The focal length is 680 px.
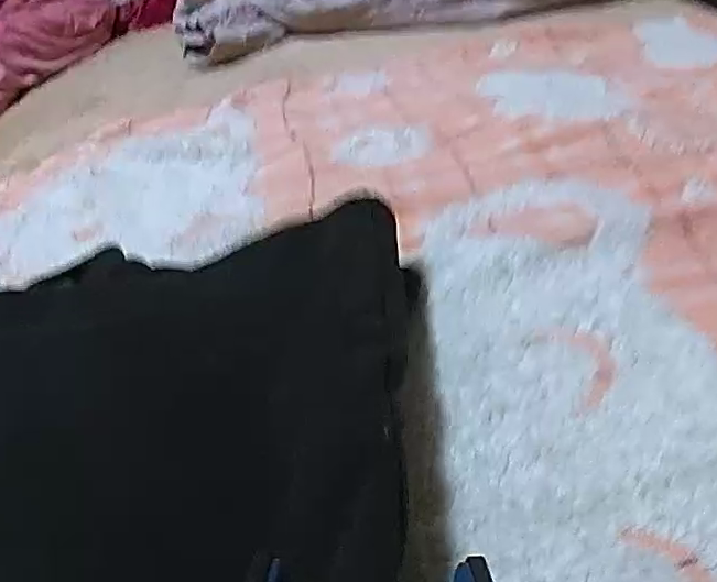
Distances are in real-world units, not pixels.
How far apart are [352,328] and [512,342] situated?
0.176 feet

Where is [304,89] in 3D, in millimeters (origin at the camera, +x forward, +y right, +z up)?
(581, -47, 180)

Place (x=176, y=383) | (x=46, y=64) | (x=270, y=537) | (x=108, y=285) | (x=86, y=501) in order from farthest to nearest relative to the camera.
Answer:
(x=46, y=64)
(x=108, y=285)
(x=176, y=383)
(x=86, y=501)
(x=270, y=537)

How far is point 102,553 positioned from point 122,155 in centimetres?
42.9

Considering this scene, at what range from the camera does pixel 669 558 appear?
13.4cm

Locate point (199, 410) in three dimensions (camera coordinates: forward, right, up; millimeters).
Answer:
(196, -48, -35)

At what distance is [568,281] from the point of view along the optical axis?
0.788 feet

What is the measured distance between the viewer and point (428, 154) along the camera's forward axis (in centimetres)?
37.6

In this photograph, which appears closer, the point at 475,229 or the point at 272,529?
the point at 272,529

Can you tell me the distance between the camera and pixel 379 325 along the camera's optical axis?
209 mm

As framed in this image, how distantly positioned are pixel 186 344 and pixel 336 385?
0.064 m

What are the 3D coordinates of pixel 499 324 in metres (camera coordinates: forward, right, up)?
(0.229, 0.048, -0.011)

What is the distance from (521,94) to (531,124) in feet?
0.223

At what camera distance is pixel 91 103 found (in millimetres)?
858

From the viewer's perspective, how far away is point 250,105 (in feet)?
1.829

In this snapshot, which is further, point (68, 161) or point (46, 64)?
point (46, 64)

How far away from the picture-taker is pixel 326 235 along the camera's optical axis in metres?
0.262

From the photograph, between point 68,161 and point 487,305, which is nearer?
point 487,305

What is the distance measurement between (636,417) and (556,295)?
0.068m

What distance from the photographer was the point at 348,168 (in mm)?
384

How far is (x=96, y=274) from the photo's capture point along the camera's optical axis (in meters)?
0.303

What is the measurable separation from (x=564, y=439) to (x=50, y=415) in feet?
0.540

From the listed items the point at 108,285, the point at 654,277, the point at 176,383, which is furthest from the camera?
the point at 108,285
